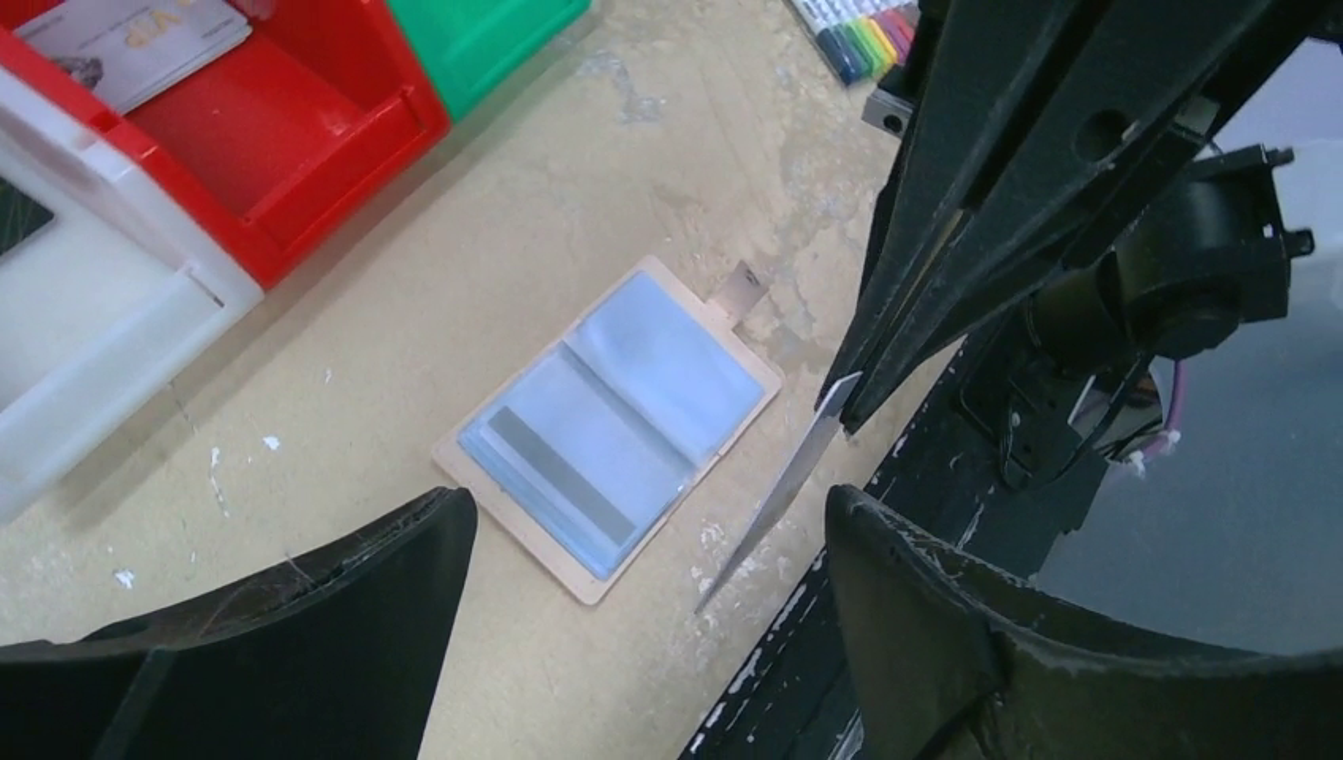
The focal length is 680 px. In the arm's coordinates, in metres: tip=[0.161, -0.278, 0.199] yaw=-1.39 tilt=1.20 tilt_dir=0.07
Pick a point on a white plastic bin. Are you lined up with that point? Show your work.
White plastic bin: pixel (132, 252)
Spot straight below the gripper: (545, 574)
Error right in the picture ≈ -0.192 m
Error up in the picture ≈ 0.130 m
Picture right, in the arm's axes = (cos(yaw), sin(yaw)) = (cos(-1.39), sin(-1.39)) = (0.180, -0.984)
Picture up, in the arm's axes = (-sin(yaw), cos(yaw)) = (0.984, 0.180)
Move = error right × picture right + error up × picture up = -0.192 × (0.180, -0.984) + 0.130 × (0.984, 0.180) = (0.093, 0.212) m
Goal = tip + move = (0.161, -0.278) + (0.093, 0.212) = (0.254, -0.066) m
Distance to move = √(0.093² + 0.212²) = 0.232 m
Lined up (within 0.02 m)? 0.232 ≥ 0.02, so no
